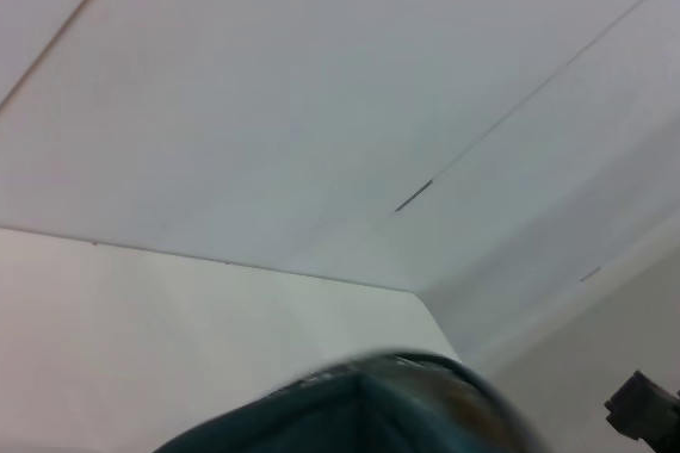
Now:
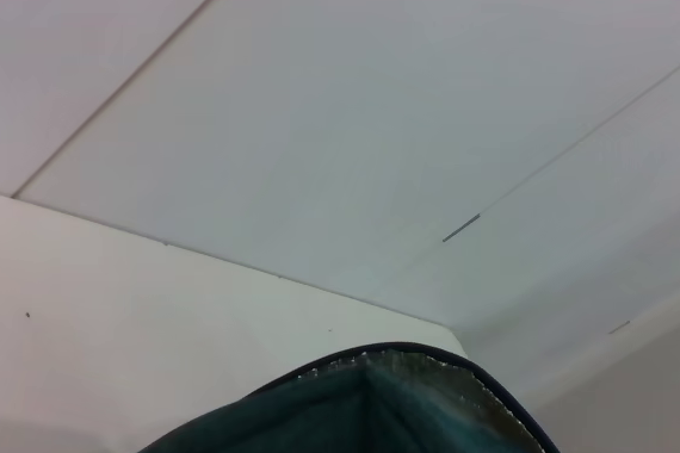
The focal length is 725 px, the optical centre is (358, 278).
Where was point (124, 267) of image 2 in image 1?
[49, 275]
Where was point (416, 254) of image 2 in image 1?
[370, 226]
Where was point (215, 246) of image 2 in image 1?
[151, 240]
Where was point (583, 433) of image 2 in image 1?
[560, 378]
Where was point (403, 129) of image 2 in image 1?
[337, 104]
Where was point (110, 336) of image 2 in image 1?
[35, 354]
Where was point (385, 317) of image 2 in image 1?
[345, 291]
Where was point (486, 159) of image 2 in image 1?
[430, 125]
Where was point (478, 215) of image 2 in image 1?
[430, 181]
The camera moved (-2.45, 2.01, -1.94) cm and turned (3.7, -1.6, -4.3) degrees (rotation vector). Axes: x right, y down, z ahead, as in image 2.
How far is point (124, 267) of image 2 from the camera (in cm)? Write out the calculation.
Match in image 1: (49, 275)
Lens distortion: small
Without the rotation = (49, 275) rotated by (-3.7, 1.6, 4.3) degrees = (72, 299)
Shift in x = 72 − 124 = -52 px
Pixels from centre = 72 − 358 = -286 px
Depth = (focal length × move right − pixels from centre × move ahead) ÷ shift = (725 × (-2.45) − (-286) × (-1.94)) ÷ (-52) = (-1776.25 − 554.84) ÷ (-52) = -2331.09 ÷ (-52) = 44.8 cm
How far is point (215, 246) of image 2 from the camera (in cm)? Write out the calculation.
Match in image 1: (151, 240)
Lens distortion: small
Without the rotation = (151, 240) rotated by (-3.7, 1.6, 4.3) degrees = (175, 272)
Shift in x = 175 − 215 = -40 px
Pixels from centre = 175 − 358 = -183 px
Depth = (focal length × move right − pixels from centre × move ahead) ÷ shift = (725 × (-2.45) − (-183) × (-1.94)) ÷ (-40) = (-1776.25 − 355.02) ÷ (-40) = -2131.27 ÷ (-40) = 53.3 cm
